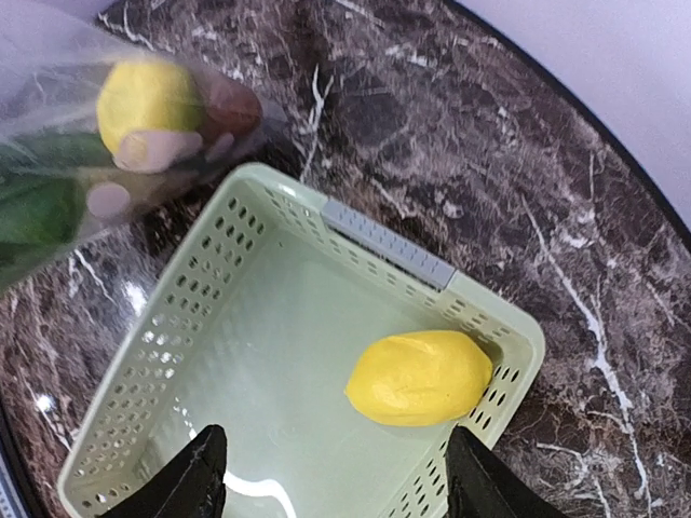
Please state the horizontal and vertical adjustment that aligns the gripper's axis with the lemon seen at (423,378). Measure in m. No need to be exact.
It's 0.05 meters to the right and 0.05 meters down.

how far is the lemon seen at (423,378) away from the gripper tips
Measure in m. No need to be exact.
I'd put it at 0.11 meters.

